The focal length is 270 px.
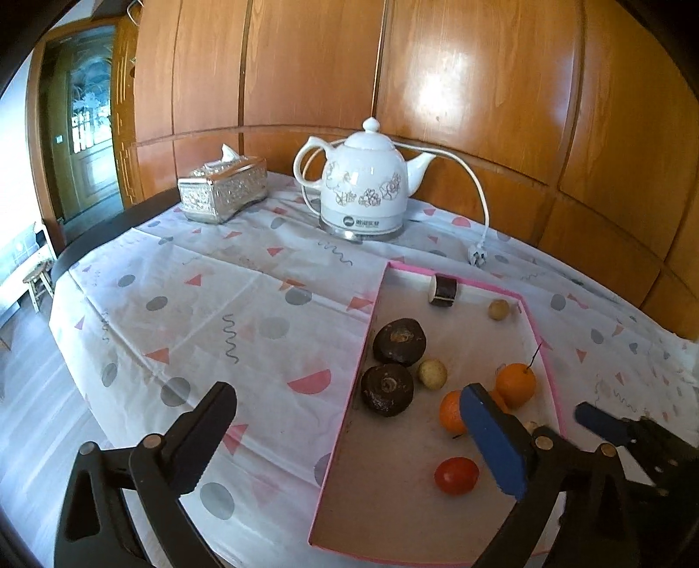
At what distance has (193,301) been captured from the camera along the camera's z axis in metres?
0.28

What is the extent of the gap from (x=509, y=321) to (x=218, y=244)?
0.44 meters

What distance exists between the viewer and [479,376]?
0.23 meters

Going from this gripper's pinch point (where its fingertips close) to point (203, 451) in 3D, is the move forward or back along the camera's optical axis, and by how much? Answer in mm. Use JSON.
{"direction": "back", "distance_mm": 60}

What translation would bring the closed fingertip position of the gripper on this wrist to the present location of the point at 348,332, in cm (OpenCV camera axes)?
(0.2, -0.6, 13.9)

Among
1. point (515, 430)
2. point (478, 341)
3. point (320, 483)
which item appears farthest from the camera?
point (478, 341)

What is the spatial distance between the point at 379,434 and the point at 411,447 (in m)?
0.03

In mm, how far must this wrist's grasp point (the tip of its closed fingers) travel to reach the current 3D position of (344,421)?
59

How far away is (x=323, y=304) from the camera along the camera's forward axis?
11.76 inches

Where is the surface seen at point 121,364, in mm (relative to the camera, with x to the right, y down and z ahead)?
(-234, 63, 198)

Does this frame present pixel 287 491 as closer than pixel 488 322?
Yes

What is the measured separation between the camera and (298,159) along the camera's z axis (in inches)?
15.82

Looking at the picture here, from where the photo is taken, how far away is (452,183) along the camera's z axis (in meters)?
0.47

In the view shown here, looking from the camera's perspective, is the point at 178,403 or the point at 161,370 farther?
the point at 161,370

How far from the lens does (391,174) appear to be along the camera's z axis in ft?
1.21

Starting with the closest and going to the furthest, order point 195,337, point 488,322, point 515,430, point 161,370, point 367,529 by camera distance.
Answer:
point 515,430 → point 367,529 → point 161,370 → point 195,337 → point 488,322

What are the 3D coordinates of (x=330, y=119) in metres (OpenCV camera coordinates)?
(-0.037, -0.407, 0.493)

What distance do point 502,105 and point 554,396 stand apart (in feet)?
1.59

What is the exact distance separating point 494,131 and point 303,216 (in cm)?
40.8

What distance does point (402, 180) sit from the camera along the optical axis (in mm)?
384

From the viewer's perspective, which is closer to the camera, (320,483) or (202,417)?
(202,417)

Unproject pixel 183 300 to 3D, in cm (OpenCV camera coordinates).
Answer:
(-20.2, -0.4, 28.6)

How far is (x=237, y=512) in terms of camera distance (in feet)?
0.42

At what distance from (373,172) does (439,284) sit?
198 millimetres

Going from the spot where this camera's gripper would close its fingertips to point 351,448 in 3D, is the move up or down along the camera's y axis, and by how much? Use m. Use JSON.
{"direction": "down", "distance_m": 0.071}

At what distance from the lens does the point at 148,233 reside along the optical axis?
42.2 cm

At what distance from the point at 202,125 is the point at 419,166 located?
0.70m
